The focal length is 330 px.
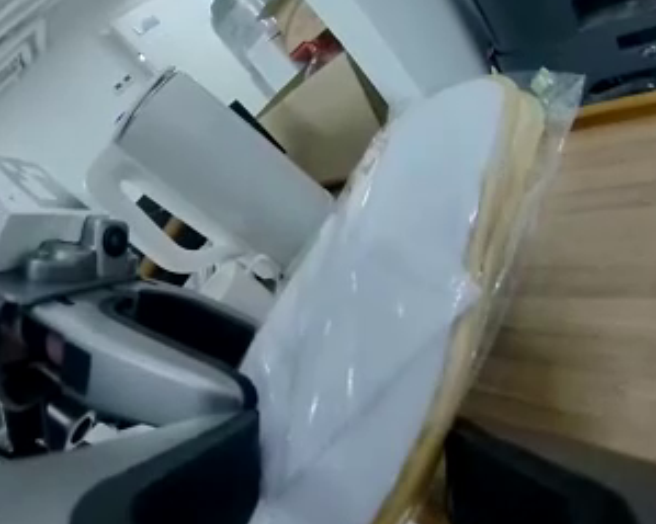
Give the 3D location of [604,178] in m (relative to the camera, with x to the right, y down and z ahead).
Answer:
(0.177, -0.055, 0.170)

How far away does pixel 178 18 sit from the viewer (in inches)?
110.23

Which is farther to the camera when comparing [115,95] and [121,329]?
[115,95]

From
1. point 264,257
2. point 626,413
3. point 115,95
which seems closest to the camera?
point 626,413

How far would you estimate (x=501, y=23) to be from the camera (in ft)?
1.71

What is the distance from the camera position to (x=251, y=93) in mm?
3236

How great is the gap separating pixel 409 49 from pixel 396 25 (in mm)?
57

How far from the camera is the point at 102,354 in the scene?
11.3 centimetres

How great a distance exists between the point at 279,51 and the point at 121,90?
2.31 meters

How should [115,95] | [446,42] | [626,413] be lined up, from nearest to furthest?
[626,413] → [446,42] → [115,95]

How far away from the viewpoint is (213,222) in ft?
1.19

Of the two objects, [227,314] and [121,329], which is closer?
[121,329]

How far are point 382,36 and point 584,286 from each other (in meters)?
0.62

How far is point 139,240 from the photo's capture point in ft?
1.04

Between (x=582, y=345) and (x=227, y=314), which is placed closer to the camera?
(x=582, y=345)

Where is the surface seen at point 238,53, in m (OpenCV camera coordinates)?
(-0.551, -1.237, 1.773)

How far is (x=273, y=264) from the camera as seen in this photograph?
0.36m

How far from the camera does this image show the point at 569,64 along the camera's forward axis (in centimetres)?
48.9

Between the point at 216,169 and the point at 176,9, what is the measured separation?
375.6 cm

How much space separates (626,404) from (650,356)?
0.03 m

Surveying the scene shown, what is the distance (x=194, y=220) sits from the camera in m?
0.36

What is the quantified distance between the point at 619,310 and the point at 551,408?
60 millimetres

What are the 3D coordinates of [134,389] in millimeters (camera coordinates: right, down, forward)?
(-73, 48, 113)
